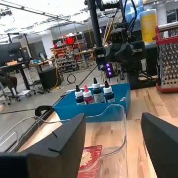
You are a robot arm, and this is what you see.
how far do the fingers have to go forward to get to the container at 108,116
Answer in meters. 0.350
